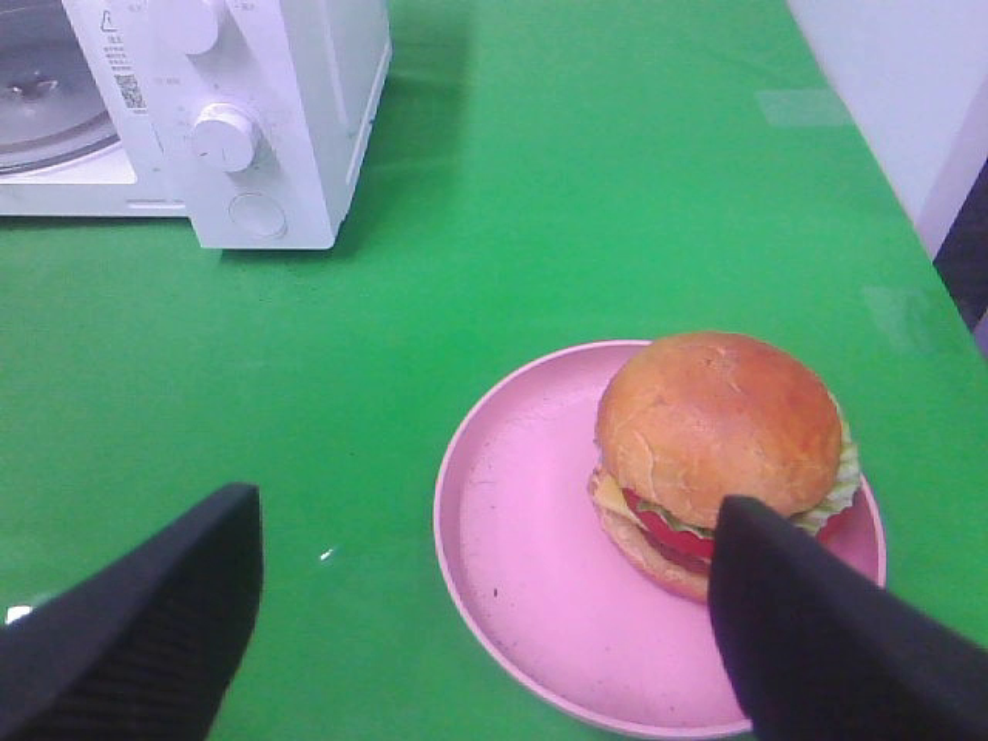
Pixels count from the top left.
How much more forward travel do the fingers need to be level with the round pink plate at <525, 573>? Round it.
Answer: 21 centimeters.
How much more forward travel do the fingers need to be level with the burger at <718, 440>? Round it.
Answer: 18 centimeters.
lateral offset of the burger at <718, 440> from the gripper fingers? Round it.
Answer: Right 9 centimeters.
